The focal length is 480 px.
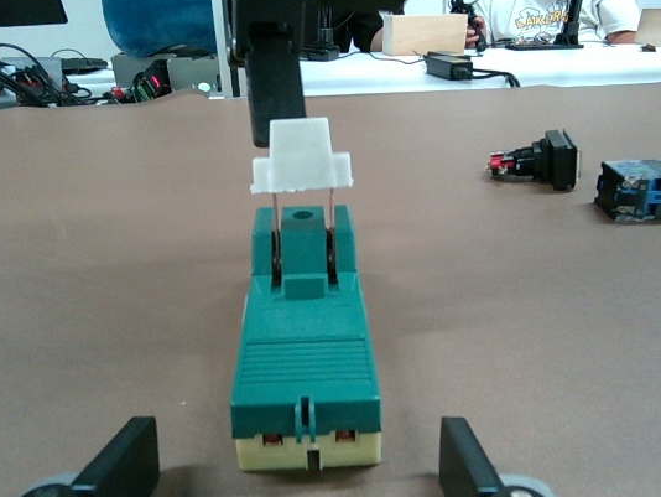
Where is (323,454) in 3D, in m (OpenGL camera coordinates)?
(-0.002, -0.063, -0.144)

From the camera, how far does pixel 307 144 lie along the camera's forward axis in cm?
18.4

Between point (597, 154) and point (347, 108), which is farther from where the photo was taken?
point (347, 108)

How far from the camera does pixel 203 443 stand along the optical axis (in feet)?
0.52

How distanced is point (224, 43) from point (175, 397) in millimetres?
608

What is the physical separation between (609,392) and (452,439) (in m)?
0.08

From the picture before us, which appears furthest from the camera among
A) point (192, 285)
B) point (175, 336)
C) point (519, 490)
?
point (192, 285)

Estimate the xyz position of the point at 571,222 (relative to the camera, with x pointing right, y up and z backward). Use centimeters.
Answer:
(15.5, 1.7, -30.9)

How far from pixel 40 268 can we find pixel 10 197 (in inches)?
5.45

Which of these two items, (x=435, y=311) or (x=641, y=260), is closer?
(x=435, y=311)

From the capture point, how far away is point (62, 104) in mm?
721

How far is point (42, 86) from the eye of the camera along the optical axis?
0.74 meters

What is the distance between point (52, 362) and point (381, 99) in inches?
22.78

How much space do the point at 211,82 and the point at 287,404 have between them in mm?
730

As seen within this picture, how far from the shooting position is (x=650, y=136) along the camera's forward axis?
1.599 ft

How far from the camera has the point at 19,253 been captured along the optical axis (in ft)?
0.93

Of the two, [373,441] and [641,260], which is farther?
[641,260]

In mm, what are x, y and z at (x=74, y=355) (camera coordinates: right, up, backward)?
(-108, -45, -200)

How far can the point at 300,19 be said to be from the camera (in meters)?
0.22

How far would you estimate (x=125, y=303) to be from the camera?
0.772 ft

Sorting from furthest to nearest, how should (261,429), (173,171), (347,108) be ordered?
(347,108) → (173,171) → (261,429)

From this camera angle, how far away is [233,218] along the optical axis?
323 mm

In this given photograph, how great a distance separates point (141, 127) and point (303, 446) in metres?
0.51
